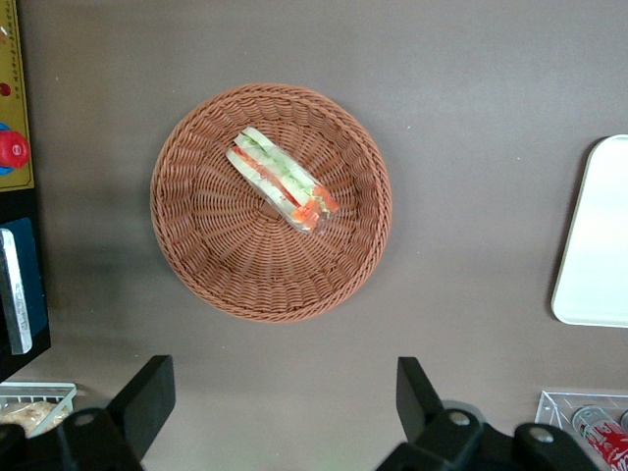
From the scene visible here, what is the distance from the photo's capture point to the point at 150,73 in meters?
0.469

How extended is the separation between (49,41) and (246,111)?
260 millimetres

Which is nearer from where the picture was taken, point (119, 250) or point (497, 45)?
point (497, 45)

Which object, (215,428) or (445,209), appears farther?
(215,428)

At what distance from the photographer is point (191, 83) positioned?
1.550ft

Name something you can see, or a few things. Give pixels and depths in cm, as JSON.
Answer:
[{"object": "sandwich", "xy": [282, 181], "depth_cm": 39.7}, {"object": "basket", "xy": [196, 246], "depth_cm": 50.7}]

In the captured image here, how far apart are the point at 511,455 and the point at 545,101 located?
19.76 inches

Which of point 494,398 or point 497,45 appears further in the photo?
point 494,398

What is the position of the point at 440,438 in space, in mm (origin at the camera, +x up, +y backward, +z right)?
(-50, -96, 31)

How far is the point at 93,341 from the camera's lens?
0.571 meters

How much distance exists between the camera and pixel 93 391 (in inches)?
23.40

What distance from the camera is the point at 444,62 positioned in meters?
0.464

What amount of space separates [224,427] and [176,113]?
0.482 m

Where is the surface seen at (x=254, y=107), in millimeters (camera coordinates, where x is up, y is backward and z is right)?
(156, -445, -73)

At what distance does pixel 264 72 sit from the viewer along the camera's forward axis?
0.468 meters

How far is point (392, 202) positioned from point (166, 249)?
30.0 centimetres

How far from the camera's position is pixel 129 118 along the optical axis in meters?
0.484

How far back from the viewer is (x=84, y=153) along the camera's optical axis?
49.6cm
